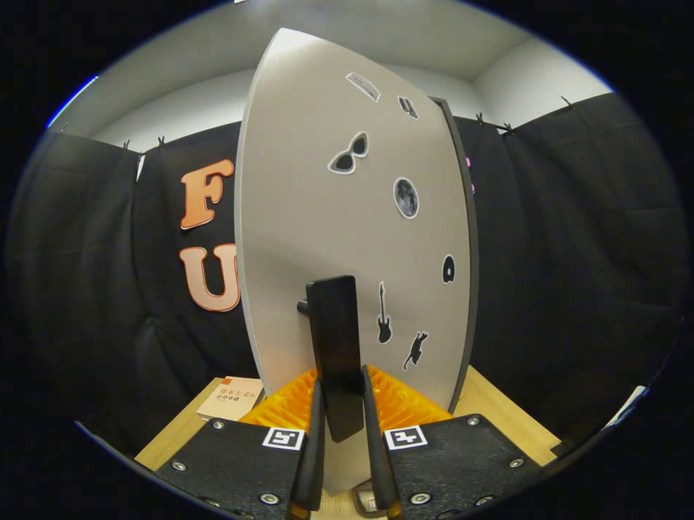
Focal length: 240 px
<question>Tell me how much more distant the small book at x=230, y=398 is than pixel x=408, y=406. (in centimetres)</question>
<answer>Roughly 44.1 cm</answer>
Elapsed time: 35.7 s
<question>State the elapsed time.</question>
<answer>35.7 s</answer>
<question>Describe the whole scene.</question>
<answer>A gripper with two black fingers and orange pads is closed around a dark, flat handle in front of a tall, pale grey panel covered in stickers. The panel stands on a wooden surface, with black curtains hanging behind it and large orange-edged letters on the left. A fisheye lens gives the view a dark, rounded border.</answer>
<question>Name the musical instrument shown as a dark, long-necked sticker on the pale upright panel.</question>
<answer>An electric guitar</answer>
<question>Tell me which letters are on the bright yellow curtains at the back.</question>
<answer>The curtains are black, not yellow; the letters are F and U.</answer>
